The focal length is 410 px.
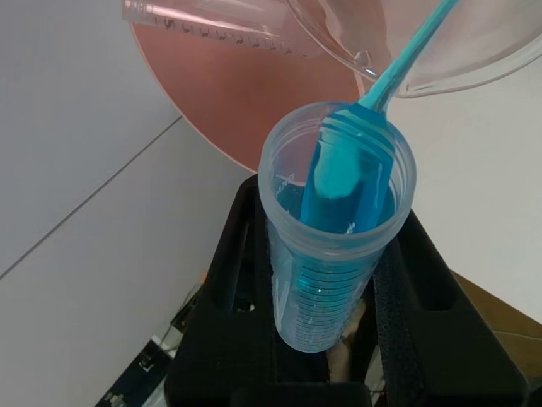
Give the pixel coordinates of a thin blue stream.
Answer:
[411, 45]

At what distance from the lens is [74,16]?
26.9cm

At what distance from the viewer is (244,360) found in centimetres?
7.0

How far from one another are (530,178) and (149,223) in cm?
39.6

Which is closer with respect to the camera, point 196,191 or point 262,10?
point 262,10

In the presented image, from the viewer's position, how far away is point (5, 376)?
404 millimetres

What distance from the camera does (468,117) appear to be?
23.8cm

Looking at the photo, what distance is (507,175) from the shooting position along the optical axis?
250 millimetres

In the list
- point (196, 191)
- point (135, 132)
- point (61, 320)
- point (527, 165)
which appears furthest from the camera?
point (196, 191)

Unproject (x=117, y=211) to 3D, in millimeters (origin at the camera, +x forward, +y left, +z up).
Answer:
(425, 158, -8)

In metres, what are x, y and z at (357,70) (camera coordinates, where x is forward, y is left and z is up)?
(0.121, -0.026, 0.040)

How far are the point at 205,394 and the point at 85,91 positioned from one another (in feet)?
0.983

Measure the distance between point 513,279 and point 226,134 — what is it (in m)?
0.250

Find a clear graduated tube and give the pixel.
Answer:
(207, 11)

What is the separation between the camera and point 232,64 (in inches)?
10.78

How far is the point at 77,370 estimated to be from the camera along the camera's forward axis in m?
0.515

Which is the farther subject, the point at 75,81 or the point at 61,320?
the point at 61,320

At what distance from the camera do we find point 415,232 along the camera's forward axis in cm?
9.5

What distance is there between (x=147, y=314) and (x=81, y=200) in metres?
0.310
